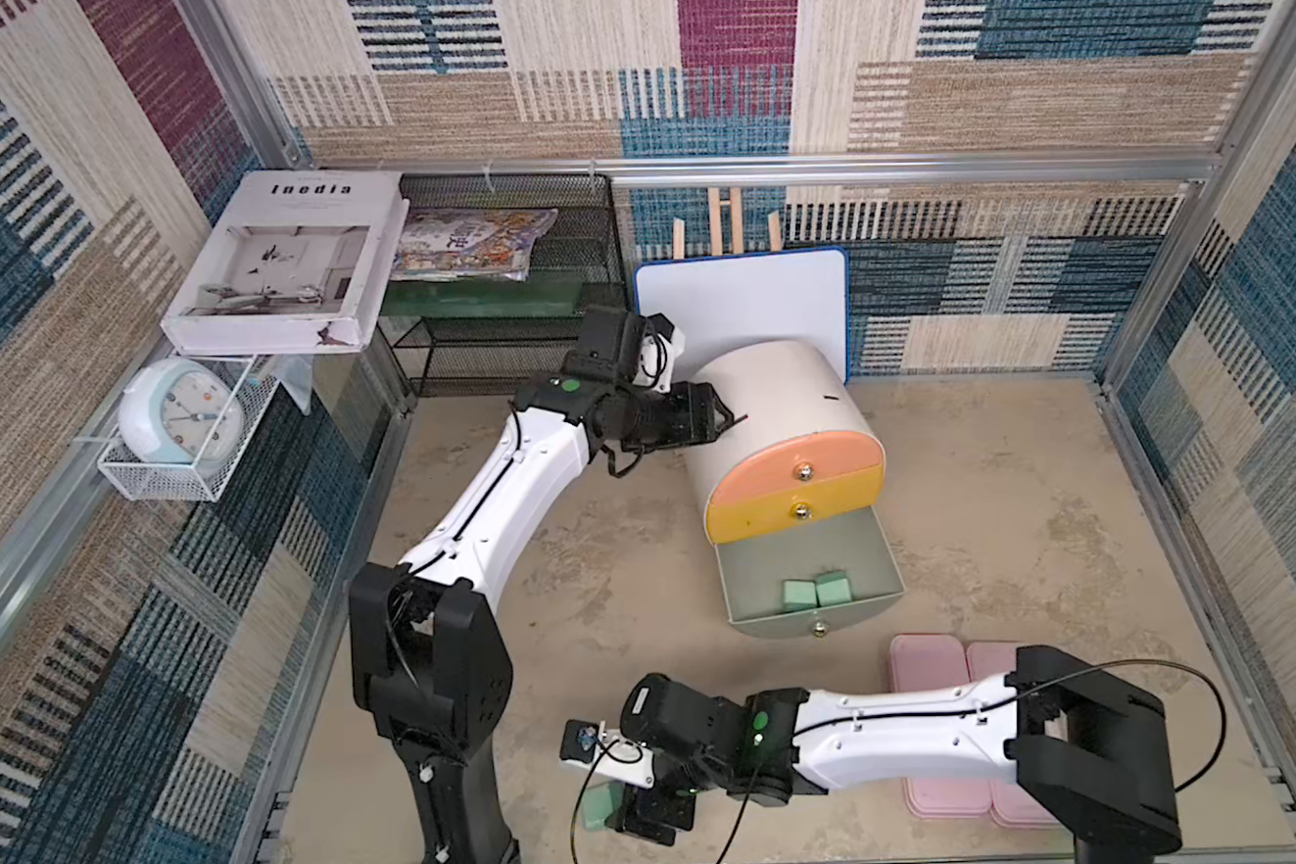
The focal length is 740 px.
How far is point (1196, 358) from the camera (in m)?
1.054
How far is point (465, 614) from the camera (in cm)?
48.1
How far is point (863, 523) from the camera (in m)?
0.946
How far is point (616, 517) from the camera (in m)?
1.071
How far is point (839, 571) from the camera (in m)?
0.960
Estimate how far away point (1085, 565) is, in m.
1.013
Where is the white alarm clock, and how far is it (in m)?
(172, 409), 0.658 m
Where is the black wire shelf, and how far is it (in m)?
(498, 281), 0.831 m
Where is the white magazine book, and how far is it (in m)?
(295, 262), 0.764 m
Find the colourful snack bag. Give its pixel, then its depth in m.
(479, 243), 0.853 m
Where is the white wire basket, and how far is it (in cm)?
(186, 422), 66.6 cm
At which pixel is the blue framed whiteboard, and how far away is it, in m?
(800, 297), 1.069 m
